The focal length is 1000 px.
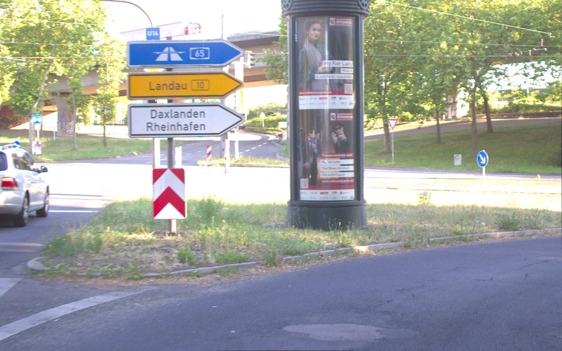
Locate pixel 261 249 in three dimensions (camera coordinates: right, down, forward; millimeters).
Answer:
(-247, 1105, 14275)

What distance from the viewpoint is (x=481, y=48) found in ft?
207

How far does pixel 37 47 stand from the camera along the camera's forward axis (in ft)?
251

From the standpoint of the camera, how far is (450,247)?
17976 millimetres

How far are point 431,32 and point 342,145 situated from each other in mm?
45890

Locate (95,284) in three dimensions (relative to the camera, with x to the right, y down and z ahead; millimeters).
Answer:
(-2058, 1254, 11248)

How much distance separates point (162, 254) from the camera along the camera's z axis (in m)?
13.6

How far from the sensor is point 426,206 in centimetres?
2449

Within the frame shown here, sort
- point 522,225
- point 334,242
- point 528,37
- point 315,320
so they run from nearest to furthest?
1. point 315,320
2. point 334,242
3. point 522,225
4. point 528,37

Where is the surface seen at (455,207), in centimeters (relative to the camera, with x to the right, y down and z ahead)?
(431, 86, 2455)

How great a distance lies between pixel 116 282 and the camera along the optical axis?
11.2 metres

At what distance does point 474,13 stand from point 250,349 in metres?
61.1

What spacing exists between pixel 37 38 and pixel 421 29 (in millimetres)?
30839

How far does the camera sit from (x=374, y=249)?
52.7ft

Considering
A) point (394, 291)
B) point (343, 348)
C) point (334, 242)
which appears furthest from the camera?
point (334, 242)

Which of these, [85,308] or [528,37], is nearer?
[85,308]

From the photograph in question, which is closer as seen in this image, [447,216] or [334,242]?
[334,242]

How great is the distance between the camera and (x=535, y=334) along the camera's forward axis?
30.7ft

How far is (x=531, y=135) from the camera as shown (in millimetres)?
77749

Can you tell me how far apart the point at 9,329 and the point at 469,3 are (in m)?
58.1

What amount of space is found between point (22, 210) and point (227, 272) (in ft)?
21.5

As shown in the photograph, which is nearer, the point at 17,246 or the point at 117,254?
the point at 117,254

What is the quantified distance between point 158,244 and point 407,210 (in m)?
10.4
